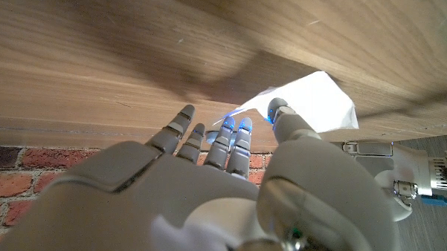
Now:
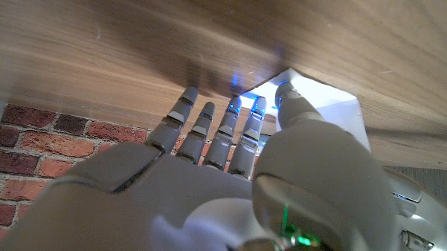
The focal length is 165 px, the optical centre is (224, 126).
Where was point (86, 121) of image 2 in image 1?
[19, 150]
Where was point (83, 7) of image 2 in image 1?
out of view
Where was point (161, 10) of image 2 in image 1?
out of view
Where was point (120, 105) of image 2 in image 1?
[51, 118]
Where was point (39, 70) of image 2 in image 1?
out of view
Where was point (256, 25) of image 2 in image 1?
out of view
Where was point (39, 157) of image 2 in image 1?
out of view
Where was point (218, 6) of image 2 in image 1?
out of view
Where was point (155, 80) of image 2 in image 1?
[75, 70]
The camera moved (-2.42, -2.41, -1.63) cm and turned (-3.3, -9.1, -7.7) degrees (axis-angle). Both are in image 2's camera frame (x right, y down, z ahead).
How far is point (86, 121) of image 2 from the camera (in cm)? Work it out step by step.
In image 1: (19, 150)
Lens distortion: small
Corrected for the turn = (19, 150) rotated by (3.3, 9.1, 7.7) degrees = (75, 116)
Parallax in x = 75 − 86 = -11 px
Pixels from centre = 75 − 224 = -149 px
Depth = (focal length × move right − pixels from centre × move ahead) / parallax = (165 × (-2.42) − (-149) × (-1.63)) / (-11) = (-399.3 − 242.87) / (-11) = -642.17 / (-11) = 58.4 cm
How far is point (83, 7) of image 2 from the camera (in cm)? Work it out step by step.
In image 1: out of view, so can't triangulate
Estimated depth ≈ 9.2 cm
